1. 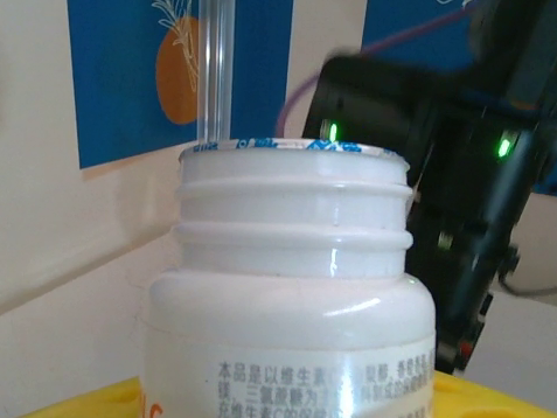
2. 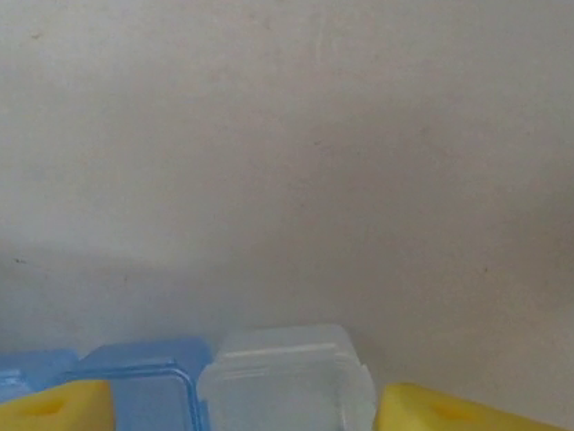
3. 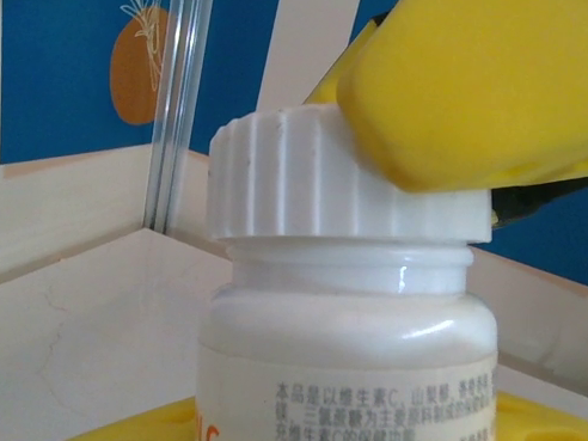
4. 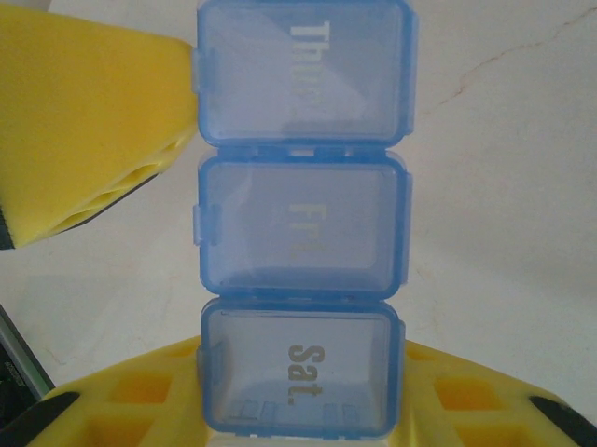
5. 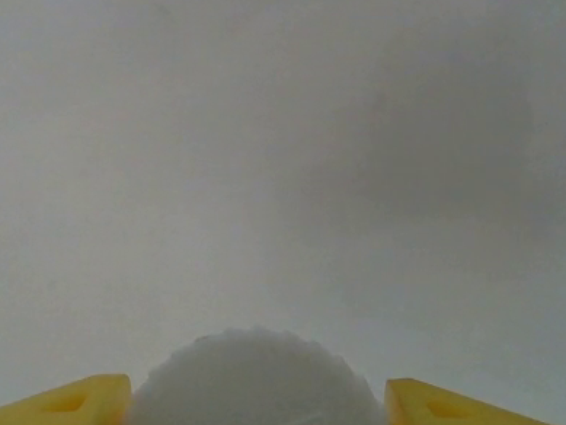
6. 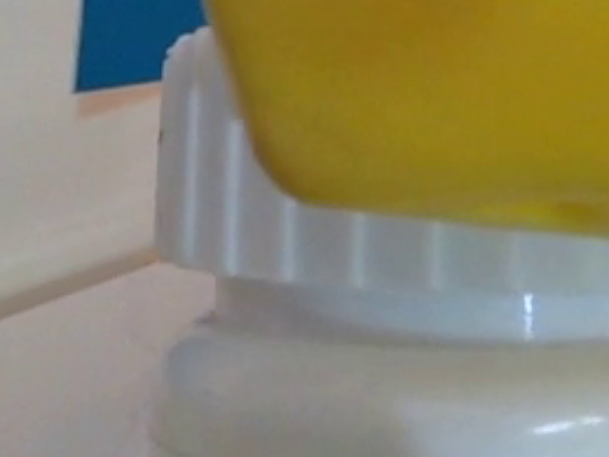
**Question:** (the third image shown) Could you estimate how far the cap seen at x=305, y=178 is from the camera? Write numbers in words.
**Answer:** Fifty-four millimetres

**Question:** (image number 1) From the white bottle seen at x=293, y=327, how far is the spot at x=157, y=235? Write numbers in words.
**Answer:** Six hundred ninety-seven millimetres

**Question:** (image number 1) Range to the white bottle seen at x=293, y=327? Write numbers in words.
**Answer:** Fifty millimetres

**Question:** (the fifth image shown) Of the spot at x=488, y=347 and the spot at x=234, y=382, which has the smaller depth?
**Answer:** The spot at x=234, y=382

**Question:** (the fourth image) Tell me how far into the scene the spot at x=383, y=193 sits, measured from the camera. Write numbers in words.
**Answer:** Sixty-seven millimetres

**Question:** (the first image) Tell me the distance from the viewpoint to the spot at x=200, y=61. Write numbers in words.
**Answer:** Seven hundred thirty-nine millimetres

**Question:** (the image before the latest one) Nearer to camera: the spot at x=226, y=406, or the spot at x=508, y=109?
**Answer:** The spot at x=226, y=406

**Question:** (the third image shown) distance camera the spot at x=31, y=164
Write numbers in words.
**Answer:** Five hundred forty-four millimetres

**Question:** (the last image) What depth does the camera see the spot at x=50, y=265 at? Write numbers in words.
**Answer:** Six hundred sixteen millimetres

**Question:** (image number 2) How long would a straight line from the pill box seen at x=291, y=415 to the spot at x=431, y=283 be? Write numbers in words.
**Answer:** Thirty-eight millimetres

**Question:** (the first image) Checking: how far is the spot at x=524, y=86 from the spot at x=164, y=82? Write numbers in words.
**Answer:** Five hundred fifty-five millimetres

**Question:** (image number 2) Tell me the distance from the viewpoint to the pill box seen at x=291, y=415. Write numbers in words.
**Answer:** One hundred ten millimetres

